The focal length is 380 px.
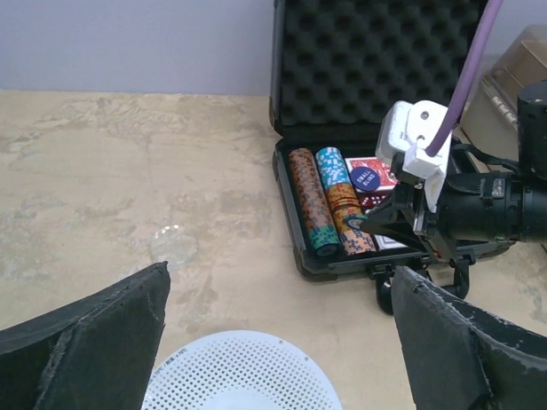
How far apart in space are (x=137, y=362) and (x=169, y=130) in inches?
21.19

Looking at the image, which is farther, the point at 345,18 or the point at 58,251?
the point at 345,18

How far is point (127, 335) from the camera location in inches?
4.39

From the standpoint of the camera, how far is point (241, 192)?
22.16 inches

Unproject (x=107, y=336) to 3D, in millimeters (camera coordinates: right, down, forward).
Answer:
(-42, 34, 100)

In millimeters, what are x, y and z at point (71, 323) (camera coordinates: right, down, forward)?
(-46, 27, 90)

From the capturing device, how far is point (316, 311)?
47.0cm

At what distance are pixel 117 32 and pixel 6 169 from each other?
0.245m

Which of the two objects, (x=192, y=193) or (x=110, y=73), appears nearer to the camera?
(x=192, y=193)

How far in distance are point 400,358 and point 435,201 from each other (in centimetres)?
25.7

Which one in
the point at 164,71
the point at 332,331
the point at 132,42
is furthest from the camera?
the point at 164,71

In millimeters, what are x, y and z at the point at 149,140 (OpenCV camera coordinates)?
(-188, -98, 599)

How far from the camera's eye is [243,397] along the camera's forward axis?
345mm

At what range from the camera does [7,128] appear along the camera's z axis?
57.8cm

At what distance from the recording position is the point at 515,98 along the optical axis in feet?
1.913

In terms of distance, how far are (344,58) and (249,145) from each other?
0.197 m

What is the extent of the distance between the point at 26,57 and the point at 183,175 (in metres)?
0.291

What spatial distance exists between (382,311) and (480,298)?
15.2cm

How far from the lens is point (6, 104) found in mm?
605

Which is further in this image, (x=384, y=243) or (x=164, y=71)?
(x=164, y=71)

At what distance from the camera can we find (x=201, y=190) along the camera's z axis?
0.555 meters

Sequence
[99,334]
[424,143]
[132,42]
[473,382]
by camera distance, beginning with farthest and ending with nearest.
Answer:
1. [132,42]
2. [424,143]
3. [99,334]
4. [473,382]

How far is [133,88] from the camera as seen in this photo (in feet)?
2.135
